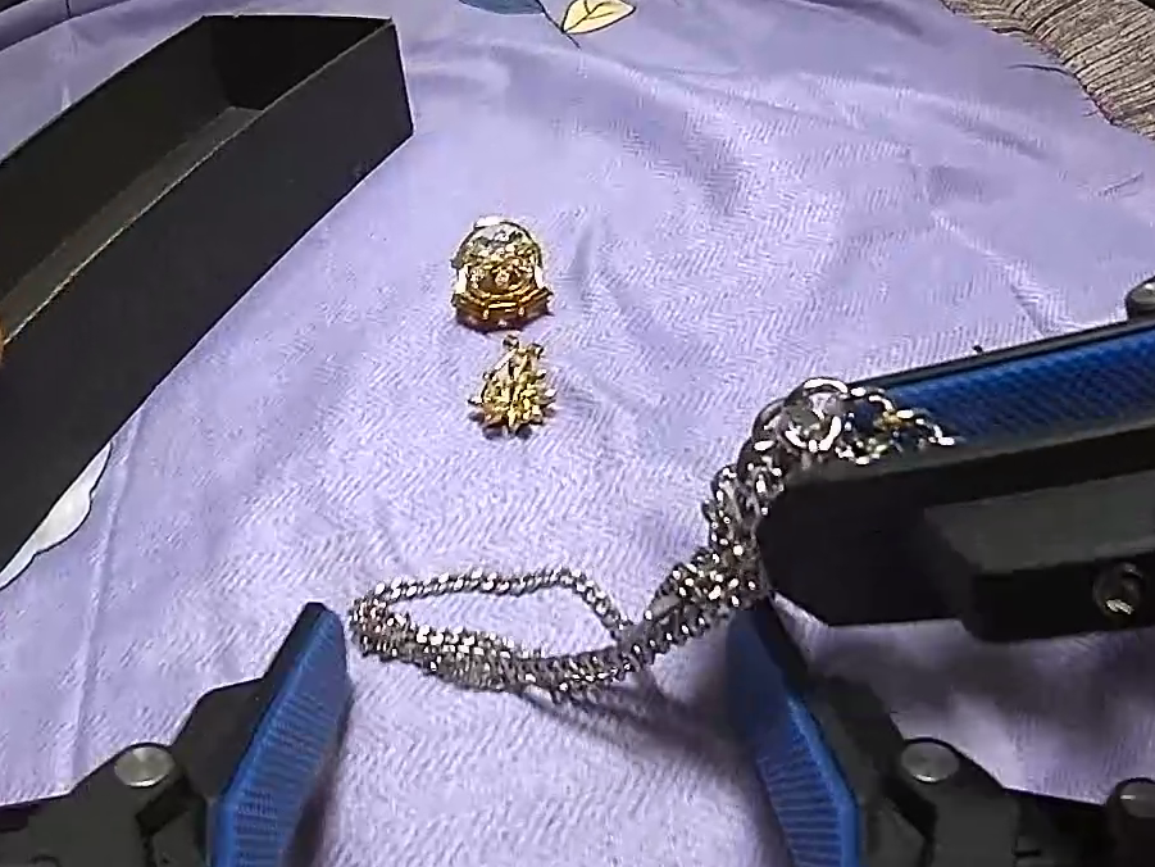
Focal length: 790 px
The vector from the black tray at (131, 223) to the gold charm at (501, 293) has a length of 4 in.
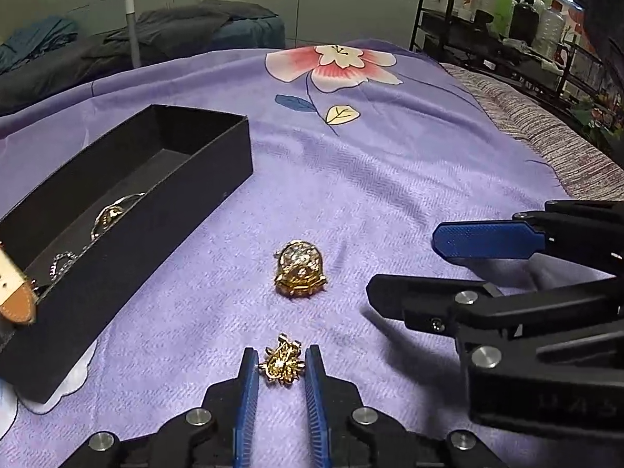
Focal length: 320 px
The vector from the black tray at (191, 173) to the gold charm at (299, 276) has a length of 3 in.
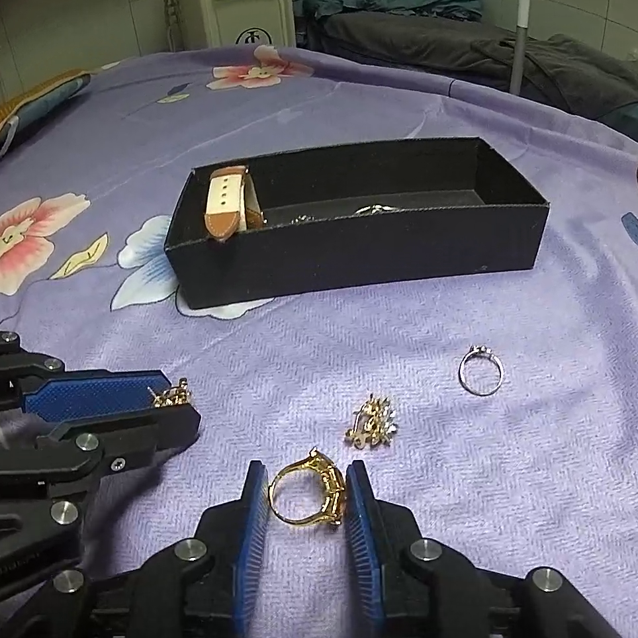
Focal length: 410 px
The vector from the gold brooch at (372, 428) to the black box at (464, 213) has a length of 4 in.
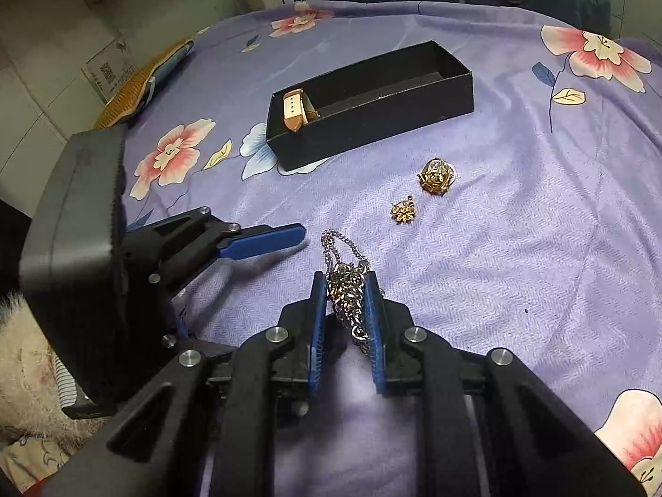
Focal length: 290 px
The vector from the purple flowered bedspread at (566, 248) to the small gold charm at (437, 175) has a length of 4 in.
